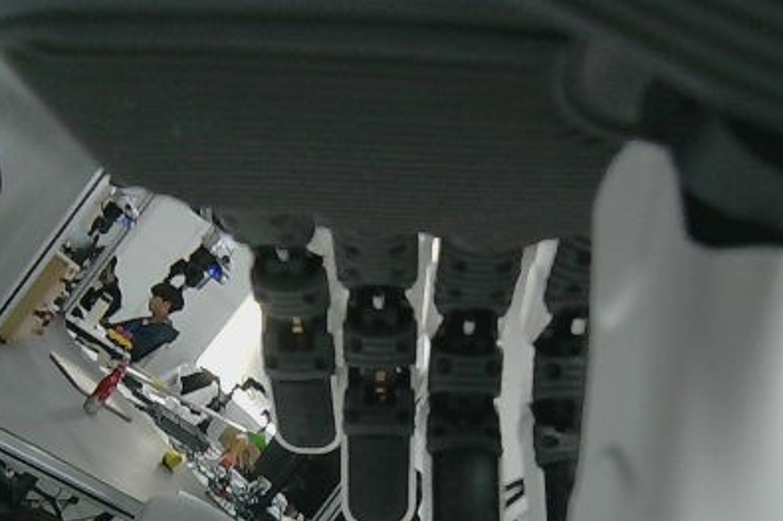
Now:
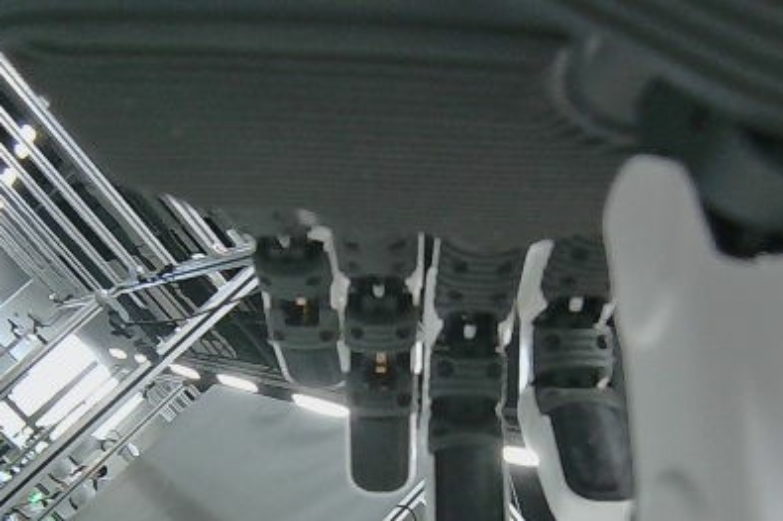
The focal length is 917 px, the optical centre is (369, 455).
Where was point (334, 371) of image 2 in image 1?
moved
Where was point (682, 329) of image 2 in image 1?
moved
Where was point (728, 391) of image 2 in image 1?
moved
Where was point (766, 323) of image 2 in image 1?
moved
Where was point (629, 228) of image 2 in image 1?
moved
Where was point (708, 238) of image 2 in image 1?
moved
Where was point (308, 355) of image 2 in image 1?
moved
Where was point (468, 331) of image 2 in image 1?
moved
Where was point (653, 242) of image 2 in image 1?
moved
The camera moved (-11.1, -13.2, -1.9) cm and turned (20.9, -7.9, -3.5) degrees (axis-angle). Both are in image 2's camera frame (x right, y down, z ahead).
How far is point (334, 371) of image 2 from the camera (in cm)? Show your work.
Match in image 1: it moved, so can't triangulate
Depth ≈ 24.1 cm
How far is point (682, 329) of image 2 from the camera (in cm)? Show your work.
Match in image 1: it moved, so can't triangulate
Depth ≈ 8.9 cm
